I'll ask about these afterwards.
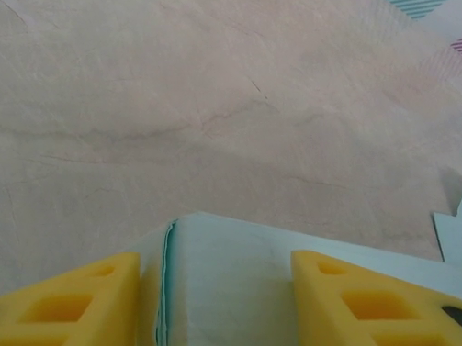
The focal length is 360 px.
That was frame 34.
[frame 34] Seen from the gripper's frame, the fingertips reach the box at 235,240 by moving 0.6 cm to the right, 0.4 cm up and 0.8 cm forward.
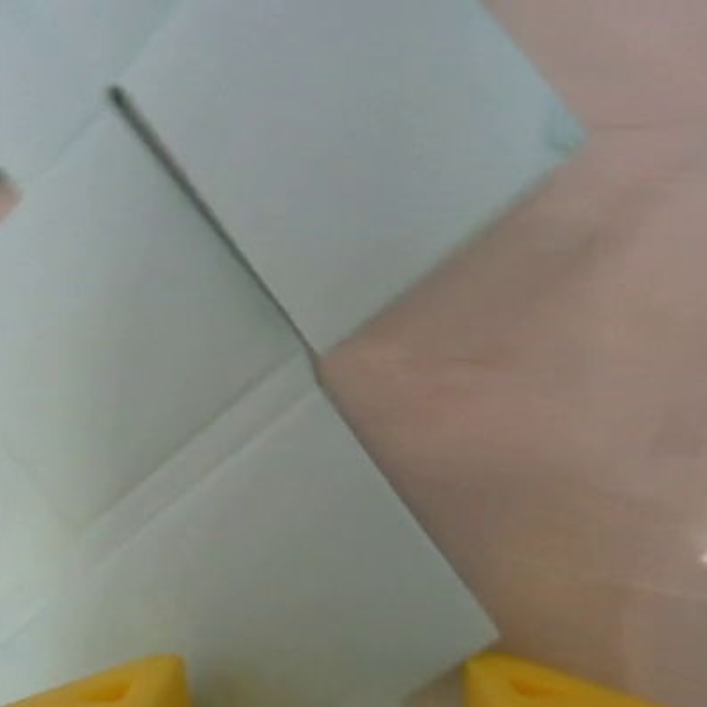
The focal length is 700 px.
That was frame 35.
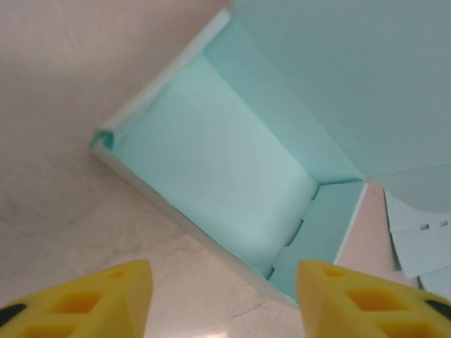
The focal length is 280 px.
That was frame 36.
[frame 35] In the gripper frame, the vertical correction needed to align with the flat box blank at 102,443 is 2.7 cm up.
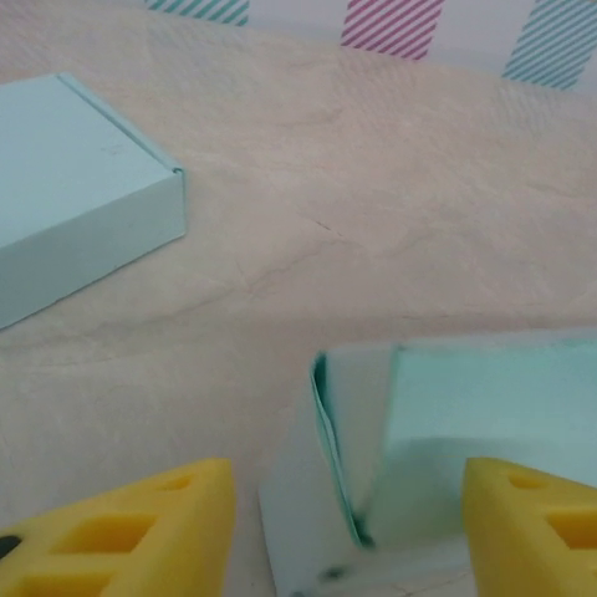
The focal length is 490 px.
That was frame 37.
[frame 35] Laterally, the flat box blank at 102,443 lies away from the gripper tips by 3.0 cm to the left.
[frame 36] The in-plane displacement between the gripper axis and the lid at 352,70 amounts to 6.7 cm to the right and 5.6 cm up.
